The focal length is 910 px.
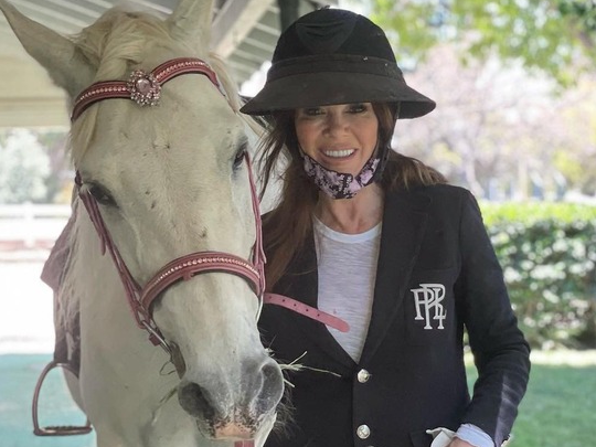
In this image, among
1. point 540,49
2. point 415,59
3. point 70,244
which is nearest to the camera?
point 70,244

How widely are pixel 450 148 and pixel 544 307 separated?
22.8 metres

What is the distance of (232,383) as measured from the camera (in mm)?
1614

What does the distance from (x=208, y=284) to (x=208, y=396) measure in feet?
0.69

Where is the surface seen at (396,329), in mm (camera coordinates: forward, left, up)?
(1937, -211, -226)

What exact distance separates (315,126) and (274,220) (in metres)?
0.26

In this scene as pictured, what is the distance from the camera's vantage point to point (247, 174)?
6.44 ft

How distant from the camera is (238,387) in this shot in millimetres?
1618

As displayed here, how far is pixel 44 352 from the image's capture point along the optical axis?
34.5ft

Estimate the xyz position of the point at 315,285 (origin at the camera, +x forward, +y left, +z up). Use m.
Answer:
(1.99, -0.04, -0.14)

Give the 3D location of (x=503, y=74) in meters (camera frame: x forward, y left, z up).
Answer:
(30.68, -7.00, 5.07)

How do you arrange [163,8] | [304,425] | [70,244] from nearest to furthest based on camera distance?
[304,425], [70,244], [163,8]

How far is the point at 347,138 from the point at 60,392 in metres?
6.40

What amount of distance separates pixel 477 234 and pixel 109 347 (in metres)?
0.99

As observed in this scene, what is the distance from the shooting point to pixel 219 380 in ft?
5.29

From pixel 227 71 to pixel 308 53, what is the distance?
0.31 metres

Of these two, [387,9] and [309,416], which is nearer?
[309,416]

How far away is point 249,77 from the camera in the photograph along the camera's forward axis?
8.41 meters

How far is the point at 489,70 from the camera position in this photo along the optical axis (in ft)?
102

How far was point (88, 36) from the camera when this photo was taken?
2.16 metres

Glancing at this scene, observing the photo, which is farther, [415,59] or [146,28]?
[415,59]

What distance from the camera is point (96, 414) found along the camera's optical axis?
249 centimetres

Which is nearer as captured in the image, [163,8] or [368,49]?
[368,49]
